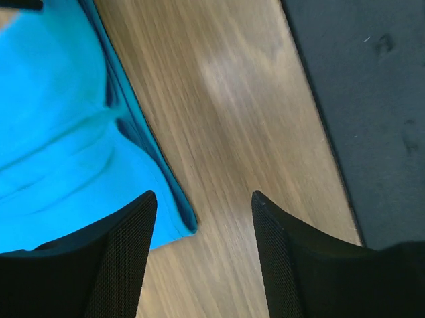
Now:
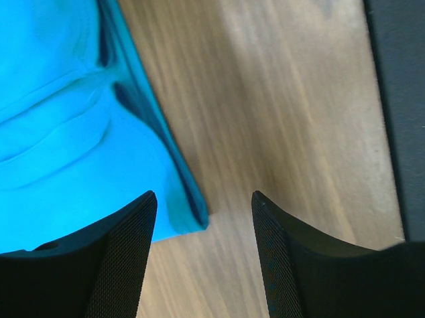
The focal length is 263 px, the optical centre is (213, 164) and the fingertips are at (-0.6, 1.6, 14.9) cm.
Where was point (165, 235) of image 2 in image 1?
[160, 243]
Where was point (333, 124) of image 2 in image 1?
[288, 139]
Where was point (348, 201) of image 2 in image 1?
[308, 201]
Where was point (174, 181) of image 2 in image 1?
[166, 195]
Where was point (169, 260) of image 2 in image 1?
[166, 267]
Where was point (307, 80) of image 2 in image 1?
[264, 107]
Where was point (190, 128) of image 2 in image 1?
[178, 151]
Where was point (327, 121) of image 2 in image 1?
[283, 138]
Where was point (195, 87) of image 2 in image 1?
[180, 118]
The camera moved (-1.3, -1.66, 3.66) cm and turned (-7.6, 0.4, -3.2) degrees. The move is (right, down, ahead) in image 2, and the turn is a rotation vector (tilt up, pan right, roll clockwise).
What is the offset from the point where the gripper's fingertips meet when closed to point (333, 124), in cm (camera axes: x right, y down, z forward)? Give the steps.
In image 1: (288, 139)
Lens distortion: small
Without the rotation = (288, 139) rotated by (7.6, -0.4, 3.2) degrees = (290, 108)
Parallax in x = 290 - 333 = -43 px
Pixels from centre = 290 - 213 = 77 px
Depth = (focal length * move right - pixels from centre * move ahead) / parallax = (263 * (-1.3) - 77 * 3.66) / (-43) = (-341.9 - 281.82) / (-43) = -623.72 / (-43) = 14.5 cm
Right of the camera = (x - centre x) * depth / focal length = (333 - 213) * 14.5 / 263 = 6.6 cm
Down from the camera = (y - centre y) * depth / focal length = (124 - 164) * 14.5 / 263 = -2.2 cm
Offset = (right, down, depth) - fingertips = (6.6, -2.2, 14.5) - (-0.6, 1.6, 14.9) = (7.2, -3.8, -0.4) cm
Is that point where the fingertips would close? no
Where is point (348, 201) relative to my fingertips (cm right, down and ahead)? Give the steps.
In image 1: (308, 201)
Lens distortion: small
Without the rotation = (308, 201) rotated by (7.6, -0.4, 3.2) degrees = (304, 171)
Parallax in x = 304 - 348 = -44 px
Pixels from centre = 304 - 213 = 91 px
Depth = (focal length * move right - pixels from centre * move ahead) / parallax = (263 * (-1.3) - 91 * 3.66) / (-44) = (-341.9 - 333.06) / (-44) = -674.96 / (-44) = 15.3 cm
Right of the camera = (x - centre x) * depth / focal length = (348 - 213) * 15.3 / 263 = 7.9 cm
Down from the camera = (y - centre y) * depth / focal length = (201 - 164) * 15.3 / 263 = 2.2 cm
Offset = (right, down, depth) - fingertips = (7.9, 2.2, 15.3) - (-0.6, 1.6, 14.9) = (8.5, 0.6, 0.4) cm
Is that point where the fingertips would close? no
